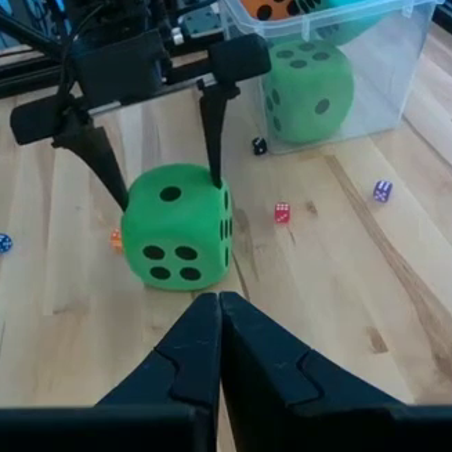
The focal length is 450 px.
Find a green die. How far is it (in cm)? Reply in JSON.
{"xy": [177, 224], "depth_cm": 33.0}
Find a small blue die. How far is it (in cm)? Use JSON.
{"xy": [2, 242], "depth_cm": 45.5}
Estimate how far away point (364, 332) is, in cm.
33.1
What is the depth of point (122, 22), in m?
0.281
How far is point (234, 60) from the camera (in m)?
0.296
